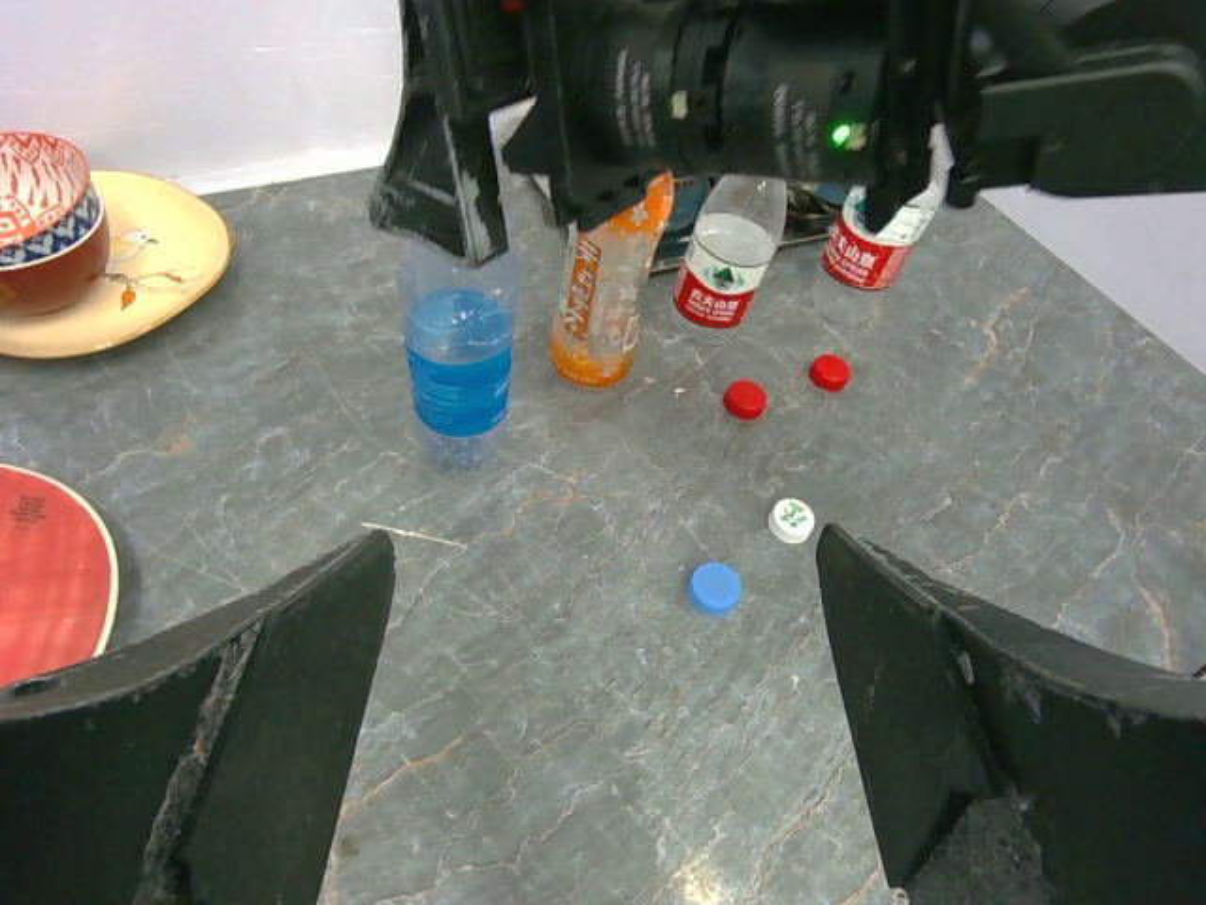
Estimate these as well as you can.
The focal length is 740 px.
### right or left: where does the orange bottle have to go to get to the white cap @ (794, 523)?
right

### To move the blue cap @ (713, 592) onto the spot where the white cap @ (794, 523) is, which way and how far in camera left/right, up/down and forward/back? [inches]
2.4 right; 1.6 up; 1.6 forward

### Which way does the orange bottle have to go in the picture to reach the white cap @ (794, 523)? Up or down?
down

### In terms of width, is the blue cap @ (713, 592) larger than 0.52 inches?
Yes

